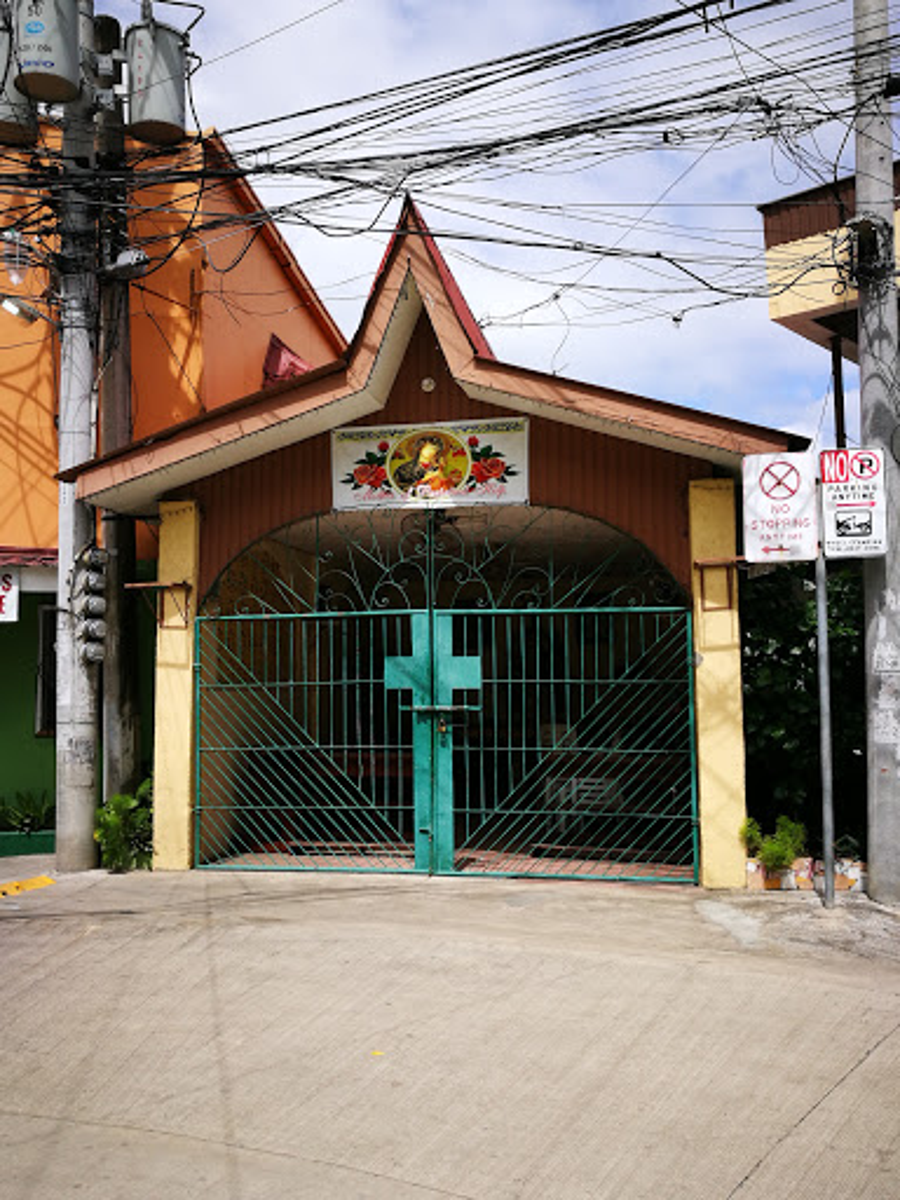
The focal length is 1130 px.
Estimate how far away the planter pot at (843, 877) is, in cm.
802.3
